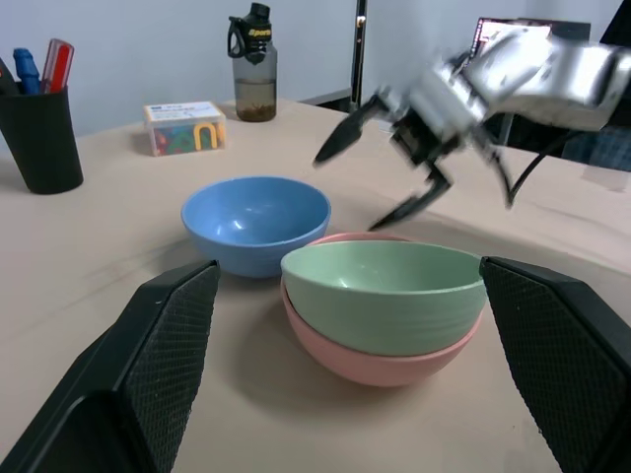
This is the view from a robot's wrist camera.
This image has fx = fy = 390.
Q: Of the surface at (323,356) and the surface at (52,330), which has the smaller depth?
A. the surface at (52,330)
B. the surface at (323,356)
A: B.
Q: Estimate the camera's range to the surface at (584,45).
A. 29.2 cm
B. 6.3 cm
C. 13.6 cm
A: A.
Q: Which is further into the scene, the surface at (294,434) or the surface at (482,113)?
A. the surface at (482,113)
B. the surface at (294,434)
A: A.
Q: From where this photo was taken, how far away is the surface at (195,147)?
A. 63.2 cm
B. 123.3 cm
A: A.
